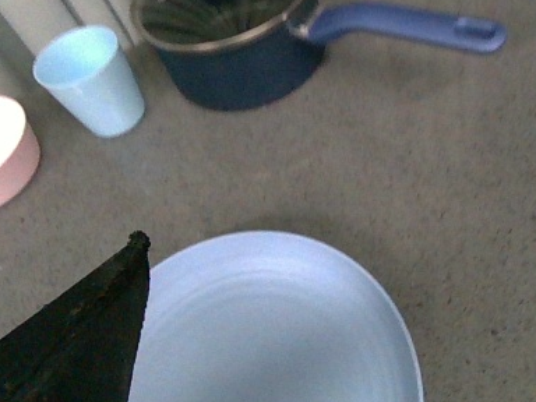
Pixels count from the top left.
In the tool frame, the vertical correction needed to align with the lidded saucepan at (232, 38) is 87 millimeters down.
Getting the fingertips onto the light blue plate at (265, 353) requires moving 50 millimeters left, 237 millimeters down and 168 millimeters forward.
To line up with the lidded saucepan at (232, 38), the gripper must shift left.
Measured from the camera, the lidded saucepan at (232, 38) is 448 millimeters away.
